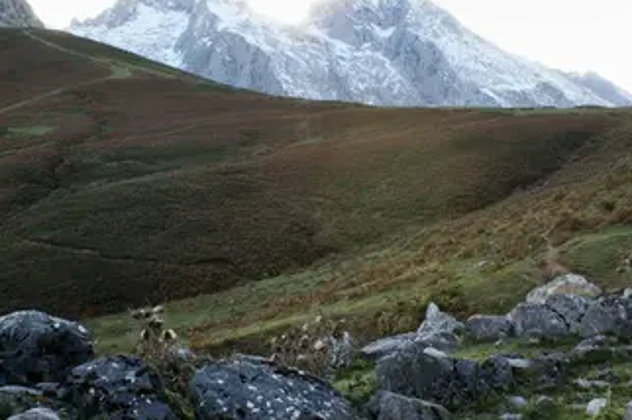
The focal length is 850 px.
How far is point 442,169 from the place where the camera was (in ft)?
188

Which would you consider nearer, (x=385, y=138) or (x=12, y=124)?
(x=385, y=138)

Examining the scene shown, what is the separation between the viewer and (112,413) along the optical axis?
11.3m

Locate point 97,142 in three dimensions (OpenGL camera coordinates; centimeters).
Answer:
(-1835, 573, -7336)

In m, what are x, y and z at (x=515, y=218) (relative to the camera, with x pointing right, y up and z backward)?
(9.15, -0.41, -38.21)

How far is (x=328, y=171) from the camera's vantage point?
59386mm

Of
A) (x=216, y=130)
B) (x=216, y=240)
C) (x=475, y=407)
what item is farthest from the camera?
(x=216, y=130)

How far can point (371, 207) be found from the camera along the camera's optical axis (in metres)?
52.5

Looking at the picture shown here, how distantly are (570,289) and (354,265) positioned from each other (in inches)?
749

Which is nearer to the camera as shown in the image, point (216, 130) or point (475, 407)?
point (475, 407)

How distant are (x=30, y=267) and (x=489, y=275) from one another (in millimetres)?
25956

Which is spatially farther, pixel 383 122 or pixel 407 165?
pixel 383 122

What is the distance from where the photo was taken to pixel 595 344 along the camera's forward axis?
1669 centimetres

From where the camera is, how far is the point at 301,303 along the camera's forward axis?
32.4 metres

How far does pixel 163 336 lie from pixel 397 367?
474 cm

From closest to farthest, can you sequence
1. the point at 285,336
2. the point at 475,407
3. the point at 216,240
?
the point at 475,407 < the point at 285,336 < the point at 216,240

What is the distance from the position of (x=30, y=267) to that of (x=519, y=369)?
110 ft

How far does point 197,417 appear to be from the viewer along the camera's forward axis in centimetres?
1173

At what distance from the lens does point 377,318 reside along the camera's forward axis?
82.0 feet

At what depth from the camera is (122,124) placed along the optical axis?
8134 centimetres

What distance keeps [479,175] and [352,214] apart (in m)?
9.87

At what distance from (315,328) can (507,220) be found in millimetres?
17257

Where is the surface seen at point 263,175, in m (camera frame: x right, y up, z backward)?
(-3.50, 2.36, -58.51)
